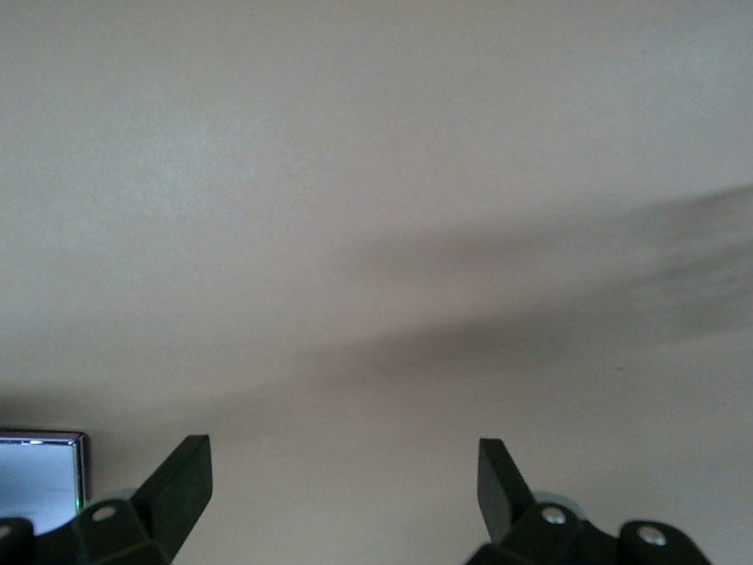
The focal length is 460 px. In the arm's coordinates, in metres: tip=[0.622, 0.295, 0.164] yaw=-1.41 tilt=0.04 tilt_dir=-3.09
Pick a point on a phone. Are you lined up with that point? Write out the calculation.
Phone: at (37, 478)
Going straight down, the gripper lands at: (363, 331)
Error right in the picture ≈ -0.241 m
Error up in the picture ≈ -0.105 m
Picture right, in the arm's axes = (cos(yaw), sin(yaw)) = (cos(-1.41), sin(-1.41)) = (0.160, -0.987)
Picture up, in the arm's axes = (-sin(yaw), cos(yaw)) = (0.987, 0.160)
Move = error right · picture right + error up · picture up = -0.241 · (0.160, -0.987) + (-0.105) · (0.987, 0.160) = (-0.142, 0.221) m
Goal = tip + move = (0.622, 0.295) + (-0.142, 0.221) = (0.480, 0.516) m
Length of the move = √((-0.142)² + 0.221²) = 0.263 m
Lined up (within 0.02 m)? 0.263 ≥ 0.02, so no
